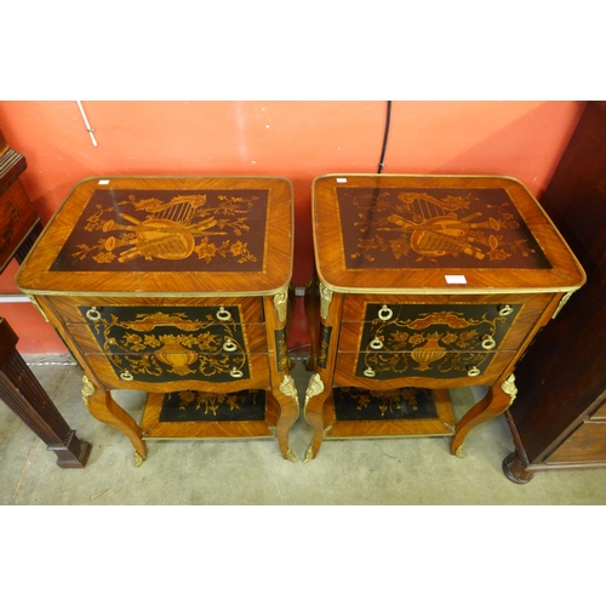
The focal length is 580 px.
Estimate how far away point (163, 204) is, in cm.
119.8
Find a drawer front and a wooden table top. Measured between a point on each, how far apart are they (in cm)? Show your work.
Drawer front: at (154, 307), depth ≈ 106.3 cm
Wooden table top: at (166, 238), depth ≈ 112.6 cm
Gap in the image plane ≈ 13.4 cm
Depth gap = 112.6 − 106.3 = 6.3 cm
Straight-line distance = √(gap in the image plane² + depth gap²) = √(13.4² + 6.3²) = 14.8 cm
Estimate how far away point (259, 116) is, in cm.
122.7
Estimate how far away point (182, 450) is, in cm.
154.0
